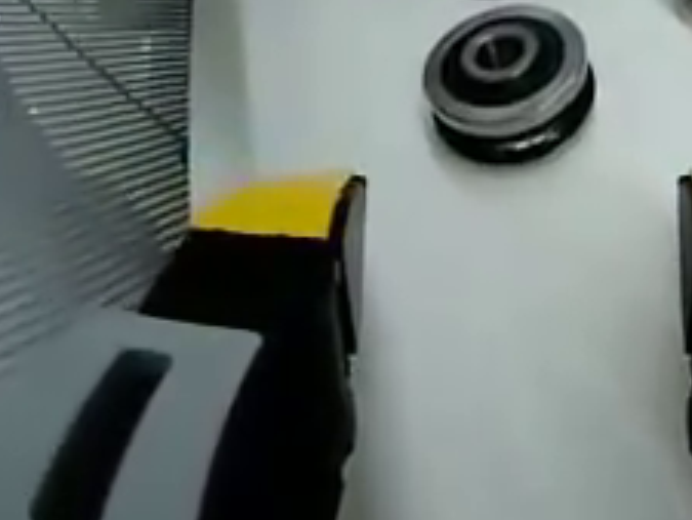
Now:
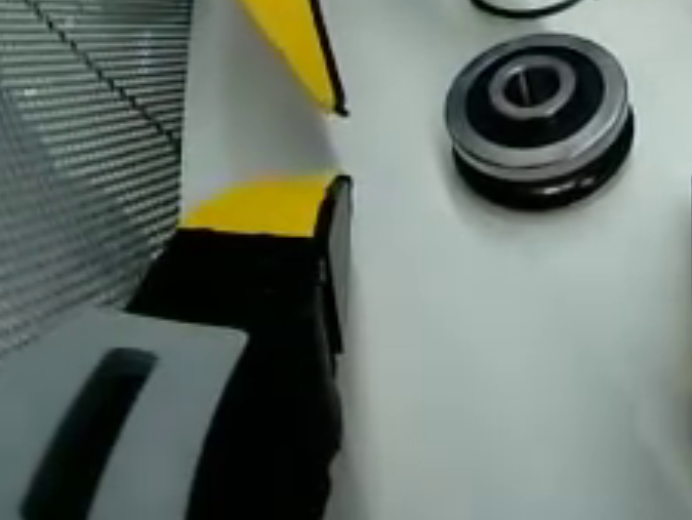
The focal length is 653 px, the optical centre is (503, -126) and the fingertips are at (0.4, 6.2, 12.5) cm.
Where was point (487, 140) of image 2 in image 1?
[460, 101]
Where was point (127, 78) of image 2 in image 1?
[132, 81]
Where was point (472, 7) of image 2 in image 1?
out of view
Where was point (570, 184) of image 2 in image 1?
[537, 138]
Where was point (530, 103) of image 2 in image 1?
[498, 66]
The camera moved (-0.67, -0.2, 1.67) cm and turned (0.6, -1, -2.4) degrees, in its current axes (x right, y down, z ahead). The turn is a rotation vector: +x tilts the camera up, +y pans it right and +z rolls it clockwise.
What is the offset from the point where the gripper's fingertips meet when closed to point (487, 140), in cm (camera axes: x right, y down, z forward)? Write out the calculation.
Match in image 1: (460, 101)
Lens distortion: too large to triangulate
Depth ≈ 13.2 cm
Right of the camera ≈ -0.3 cm
Down from the camera ≈ 5.7 cm
Offset = (right, down, depth) - fingertips = (-0.3, 5.7, 13.2) - (0.4, 6.2, 12.5) = (-0.7, -0.5, 0.7) cm
Between the fingers? maybe
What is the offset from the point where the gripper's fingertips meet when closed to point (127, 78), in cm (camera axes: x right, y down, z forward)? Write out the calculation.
Match in image 1: (132, 81)
Lens distortion: too large to triangulate
Depth ≈ 18.8 cm
Right of the camera ≈ -12.8 cm
Down from the camera ≈ 7.0 cm
Offset = (right, down, depth) - fingertips = (-12.8, 7.0, 18.8) - (0.4, 6.2, 12.5) = (-13.2, 0.8, 6.3) cm
Between the fingers? no
